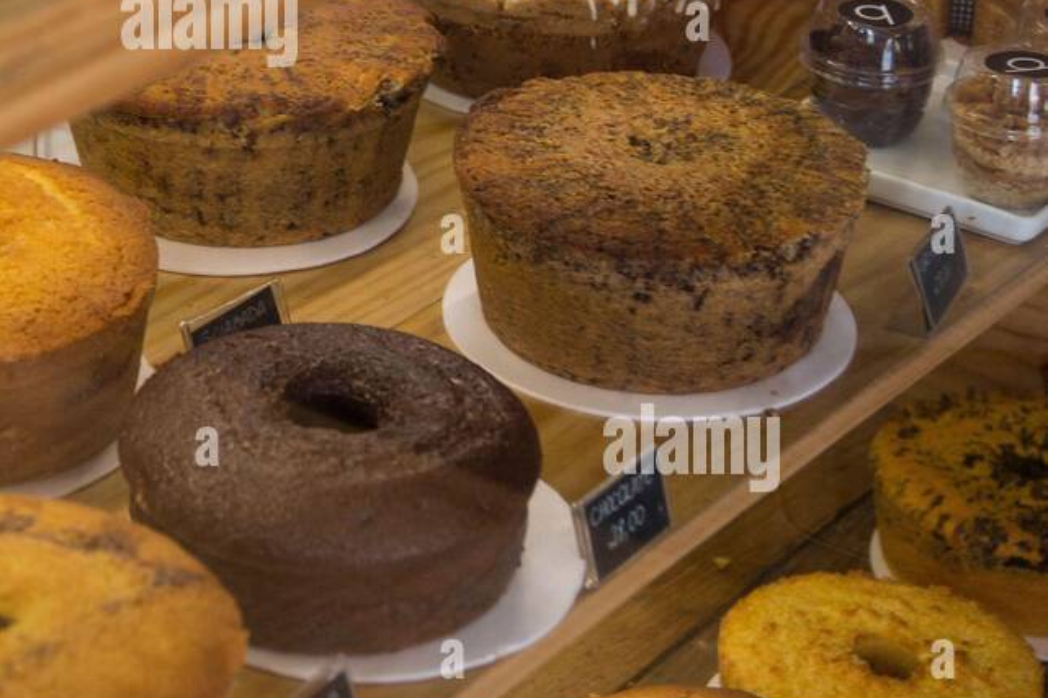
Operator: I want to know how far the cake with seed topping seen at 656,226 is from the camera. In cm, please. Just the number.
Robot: 225.3
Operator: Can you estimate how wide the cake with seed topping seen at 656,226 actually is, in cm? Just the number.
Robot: 21.8
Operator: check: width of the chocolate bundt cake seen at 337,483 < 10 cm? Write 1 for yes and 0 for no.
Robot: 0
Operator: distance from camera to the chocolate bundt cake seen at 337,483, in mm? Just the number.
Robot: 2039
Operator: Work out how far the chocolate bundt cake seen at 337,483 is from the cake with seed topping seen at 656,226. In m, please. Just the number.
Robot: 0.312
